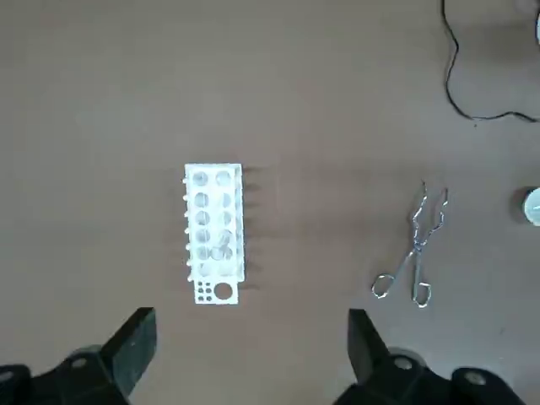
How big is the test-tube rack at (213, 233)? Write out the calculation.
True size ≈ 22.6 cm
Edges: (212, 164), (216, 304)
Size in pixels = √((216 − 212)² + (304 − 164)²) = 140 px
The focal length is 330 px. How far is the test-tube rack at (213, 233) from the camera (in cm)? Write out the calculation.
Distance from the camera = focal length × true size ÷ size in pixels = 330 × 22.6 ÷ 140 = 53.3 cm
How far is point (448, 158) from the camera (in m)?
0.570
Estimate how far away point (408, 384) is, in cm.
8.6
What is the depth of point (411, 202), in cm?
58.6
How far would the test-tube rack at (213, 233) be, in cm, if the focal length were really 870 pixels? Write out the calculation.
Distance from the camera = focal length × true size ÷ size in pixels = 870 × 22.6 ÷ 140 = 140.4 cm
